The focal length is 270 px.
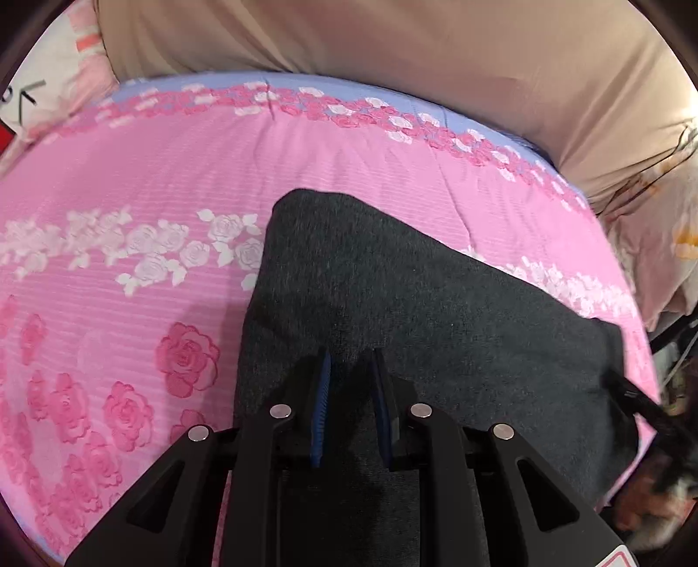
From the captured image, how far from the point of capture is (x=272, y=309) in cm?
13.2

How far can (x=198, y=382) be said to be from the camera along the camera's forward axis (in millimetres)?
126

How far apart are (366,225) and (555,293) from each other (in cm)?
24.7

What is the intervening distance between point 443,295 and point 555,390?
0.421ft

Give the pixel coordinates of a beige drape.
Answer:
[392, 52]

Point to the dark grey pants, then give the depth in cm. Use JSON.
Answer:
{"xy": [414, 305], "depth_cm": 15.3}

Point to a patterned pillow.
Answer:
[663, 227]

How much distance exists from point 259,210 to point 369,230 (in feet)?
0.31

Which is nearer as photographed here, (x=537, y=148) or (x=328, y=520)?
(x=328, y=520)

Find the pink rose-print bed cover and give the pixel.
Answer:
(130, 175)

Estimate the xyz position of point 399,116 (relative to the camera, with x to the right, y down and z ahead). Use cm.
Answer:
(8.0, -29.0, 36.6)

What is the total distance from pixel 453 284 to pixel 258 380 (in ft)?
0.43

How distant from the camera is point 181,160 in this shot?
8.49 inches

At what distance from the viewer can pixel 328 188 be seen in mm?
232

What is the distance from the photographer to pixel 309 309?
13.6cm

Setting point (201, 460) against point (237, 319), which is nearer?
point (201, 460)

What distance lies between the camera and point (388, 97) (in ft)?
1.27

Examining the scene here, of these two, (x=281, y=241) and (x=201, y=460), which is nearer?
(x=201, y=460)

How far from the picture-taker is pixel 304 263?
14.8cm

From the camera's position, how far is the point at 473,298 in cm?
17.0

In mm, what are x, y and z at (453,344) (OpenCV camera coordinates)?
(61, 30, 149)
